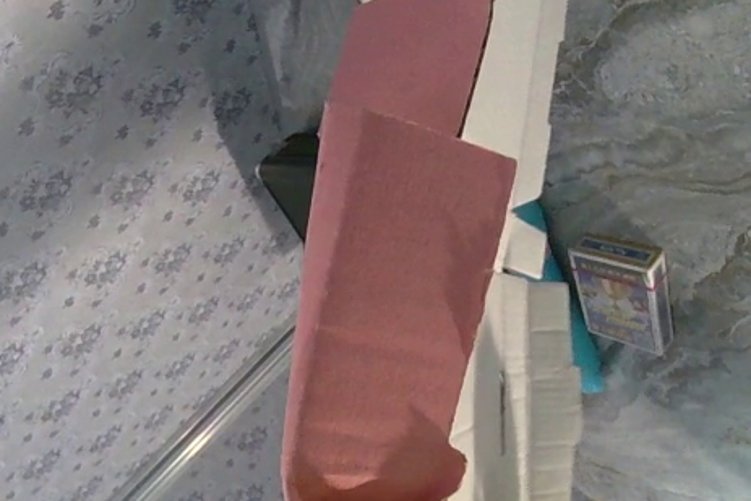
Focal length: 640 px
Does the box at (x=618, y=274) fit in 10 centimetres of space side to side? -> yes
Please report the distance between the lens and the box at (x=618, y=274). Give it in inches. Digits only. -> 16.8
